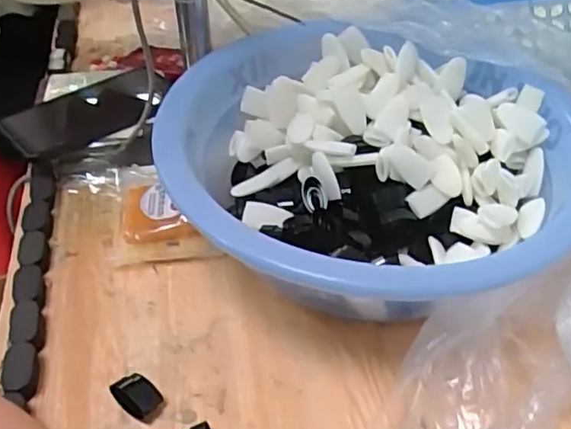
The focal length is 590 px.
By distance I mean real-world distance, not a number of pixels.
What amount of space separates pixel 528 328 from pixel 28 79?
2.558ft

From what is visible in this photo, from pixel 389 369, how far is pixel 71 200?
13.18 inches

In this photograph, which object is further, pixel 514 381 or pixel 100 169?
pixel 100 169

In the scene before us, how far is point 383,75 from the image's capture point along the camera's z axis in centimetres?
55.2

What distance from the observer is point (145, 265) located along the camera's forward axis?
19.85 inches

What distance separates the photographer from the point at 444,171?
504mm

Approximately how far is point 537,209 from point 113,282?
0.35 m

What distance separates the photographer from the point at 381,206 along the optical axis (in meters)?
0.51

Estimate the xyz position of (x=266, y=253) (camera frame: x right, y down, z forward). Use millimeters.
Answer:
(-11, 24, 362)

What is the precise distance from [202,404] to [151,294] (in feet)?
0.37

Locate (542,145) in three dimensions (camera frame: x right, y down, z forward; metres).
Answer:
(0.222, -0.059, 0.491)

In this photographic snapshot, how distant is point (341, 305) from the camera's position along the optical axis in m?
0.42

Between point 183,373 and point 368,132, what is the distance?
10.31 inches

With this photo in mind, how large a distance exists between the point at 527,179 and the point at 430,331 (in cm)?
19.4

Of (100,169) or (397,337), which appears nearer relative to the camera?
(397,337)

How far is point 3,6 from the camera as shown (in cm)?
82.6

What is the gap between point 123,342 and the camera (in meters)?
0.45

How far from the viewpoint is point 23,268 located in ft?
1.58

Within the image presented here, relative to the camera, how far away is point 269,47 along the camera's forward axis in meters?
0.55

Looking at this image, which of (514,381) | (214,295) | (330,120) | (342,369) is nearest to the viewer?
(514,381)

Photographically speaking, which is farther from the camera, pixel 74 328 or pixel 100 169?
pixel 100 169

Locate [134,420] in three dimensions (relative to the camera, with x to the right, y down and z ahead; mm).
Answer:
(-100, 138, 404)

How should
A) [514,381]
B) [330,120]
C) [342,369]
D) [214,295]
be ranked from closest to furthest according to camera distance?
1. [514,381]
2. [342,369]
3. [214,295]
4. [330,120]
